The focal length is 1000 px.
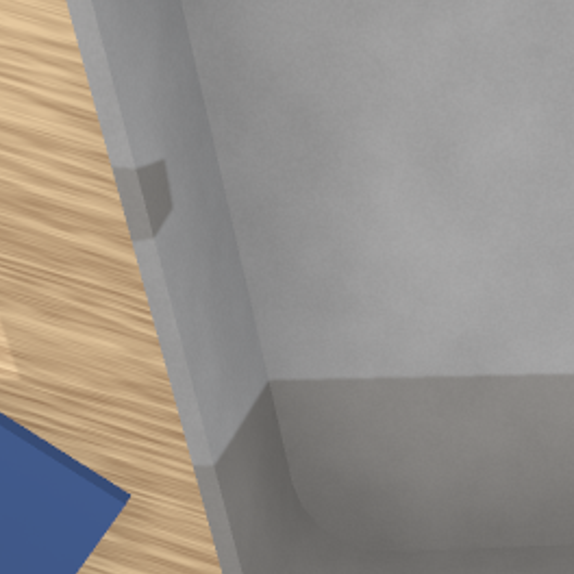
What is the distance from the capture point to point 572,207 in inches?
8.67

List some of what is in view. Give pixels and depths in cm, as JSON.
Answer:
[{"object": "tray", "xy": [542, 177], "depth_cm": 21.9}, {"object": "tile", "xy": [5, 505], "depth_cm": 28.9}]

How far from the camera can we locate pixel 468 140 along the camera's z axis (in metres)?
0.219

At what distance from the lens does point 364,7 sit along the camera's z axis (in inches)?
8.35

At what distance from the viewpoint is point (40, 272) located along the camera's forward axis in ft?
0.852

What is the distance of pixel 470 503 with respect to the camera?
258 millimetres

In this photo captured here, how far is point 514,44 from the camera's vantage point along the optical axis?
0.684ft

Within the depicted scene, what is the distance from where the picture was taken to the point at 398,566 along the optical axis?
26.4cm

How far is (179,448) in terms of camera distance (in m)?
0.274
